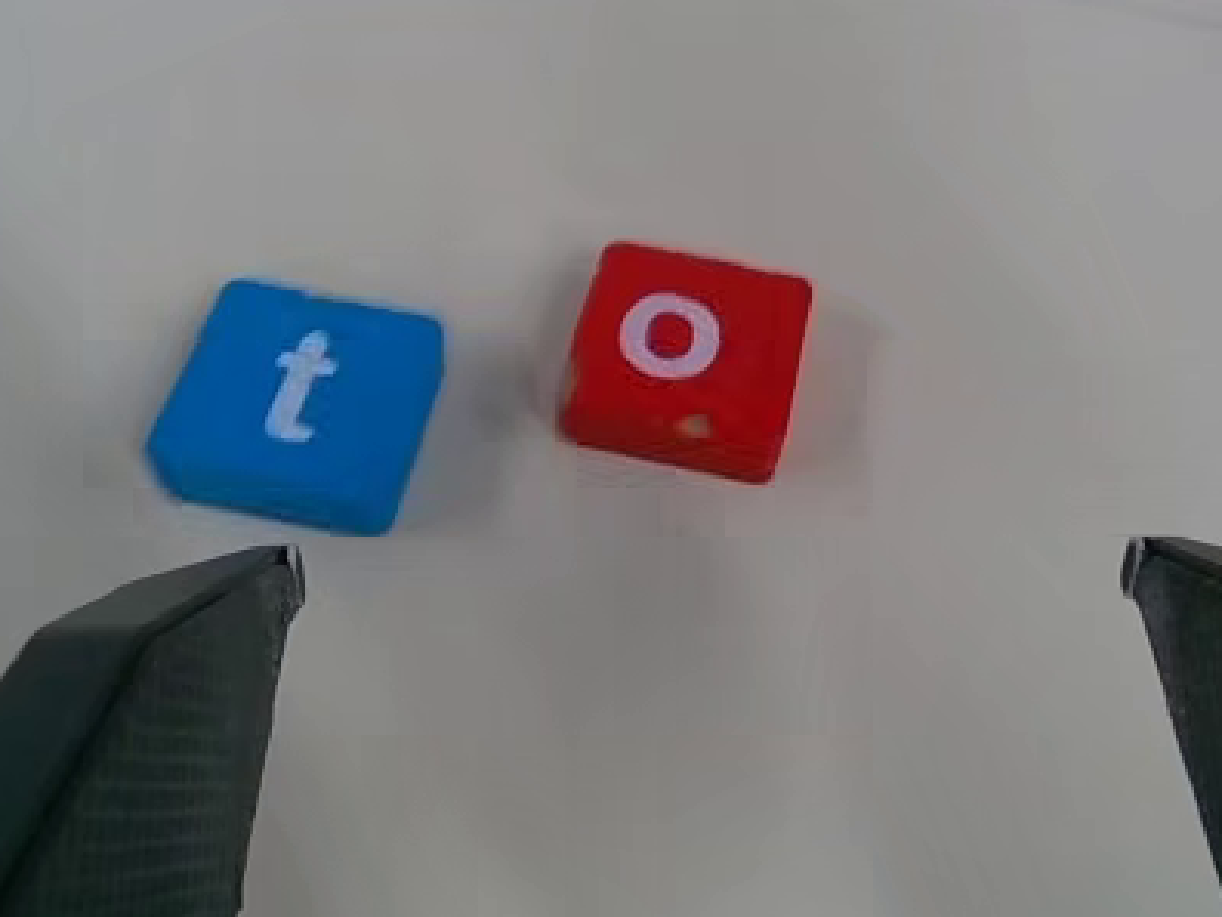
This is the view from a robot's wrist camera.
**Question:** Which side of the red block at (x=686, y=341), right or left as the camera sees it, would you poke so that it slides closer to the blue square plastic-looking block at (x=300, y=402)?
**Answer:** right

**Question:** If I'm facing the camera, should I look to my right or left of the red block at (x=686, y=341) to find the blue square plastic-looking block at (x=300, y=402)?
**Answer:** right

